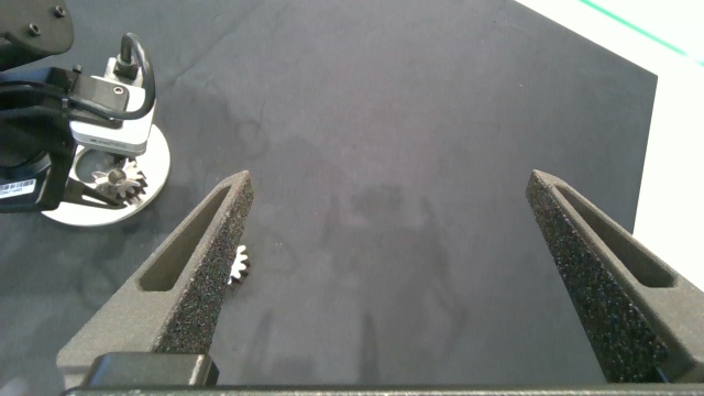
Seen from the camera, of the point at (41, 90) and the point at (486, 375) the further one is the point at (486, 375).
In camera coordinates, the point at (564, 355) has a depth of 403 millimeters.
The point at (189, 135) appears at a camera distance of 422 millimeters.
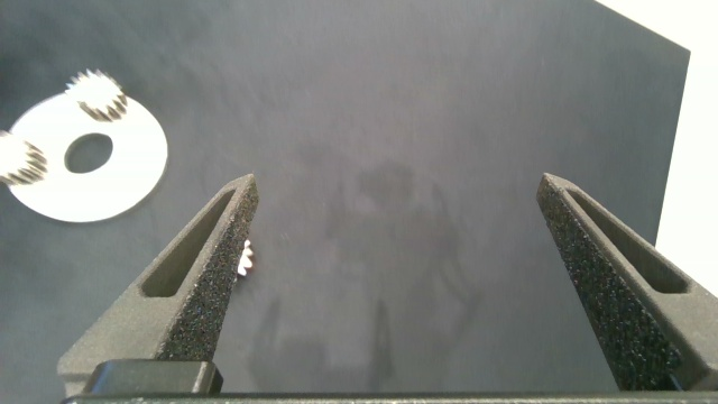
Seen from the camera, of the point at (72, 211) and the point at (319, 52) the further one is the point at (319, 52).
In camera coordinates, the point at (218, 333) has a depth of 94 millimeters.
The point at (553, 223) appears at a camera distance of 117 millimeters.
